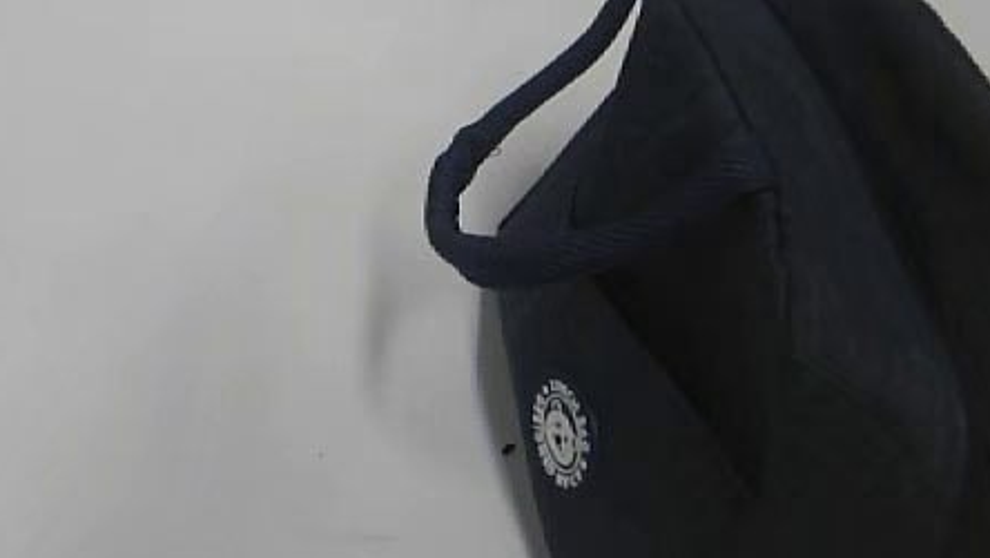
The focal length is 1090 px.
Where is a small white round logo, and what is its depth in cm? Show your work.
Location: (558, 422)
Endpoints: (550, 380), (572, 487)
Span in the image = √((572 - 550)² + (487 - 380)²) = 109 px
Physical span ≈ 3.6 cm
Depth = focal length × physical span / span in the image = 1090 × 3.6 / 109 = 36.0 cm
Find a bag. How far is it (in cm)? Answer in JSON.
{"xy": [788, 277], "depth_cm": 28.6}
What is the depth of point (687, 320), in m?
0.32
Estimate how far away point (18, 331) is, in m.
0.44
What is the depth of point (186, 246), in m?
0.48
